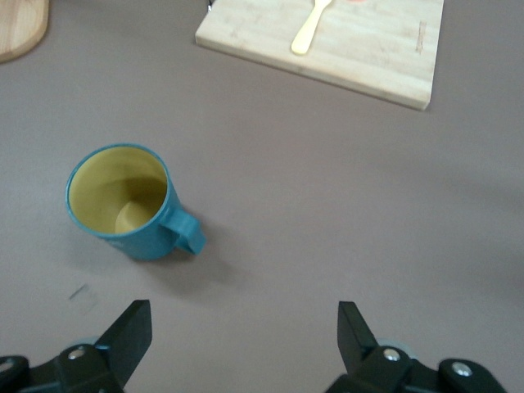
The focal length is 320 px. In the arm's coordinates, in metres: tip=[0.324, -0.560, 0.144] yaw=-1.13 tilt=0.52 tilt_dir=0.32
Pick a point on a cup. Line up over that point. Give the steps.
Cup: at (123, 200)
Going straight down, the gripper lands at: (244, 331)
Error right in the image: about -0.129 m
Error up in the image: about 0.129 m
Image right, in the arm's axes = (cos(yaw), sin(yaw)) = (cos(-1.13), sin(-1.13)) = (0.427, -0.904)
Image up, in the arm's axes = (-sin(yaw), cos(yaw)) = (0.904, 0.427)
Move = error right * image right + error up * image up = -0.129 * (0.427, -0.904) + 0.129 * (0.904, 0.427) = (0.062, 0.172) m
New position = tip + move = (0.324, -0.560) + (0.062, 0.172) = (0.386, -0.388) m
Length of the move = sqrt(0.062^2 + 0.172^2) = 0.183 m
Lined up before moving (within 0.02 m)? 0.183 >= 0.02, so no
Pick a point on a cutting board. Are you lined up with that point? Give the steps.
Cutting board: at (373, 47)
Going straight down, the gripper lands at: (244, 331)
Error right in the image: about 0.177 m
Error up in the image: about 0.366 m
Image right, in the arm's axes = (cos(yaw), sin(yaw)) = (cos(-1.13), sin(-1.13)) = (0.427, -0.904)
Image up, in the arm's axes = (-sin(yaw), cos(yaw)) = (0.904, 0.427)
Move = error right * image right + error up * image up = 0.177 * (0.427, -0.904) + 0.366 * (0.904, 0.427) = (0.406, -0.004) m
New position = tip + move = (0.324, -0.560) + (0.406, -0.004) = (0.730, -0.564) m
Length of the move = sqrt(0.406^2 + (-0.004)^2) = 0.406 m
Lined up (within 0.02 m)? 0.406 >= 0.02, so no
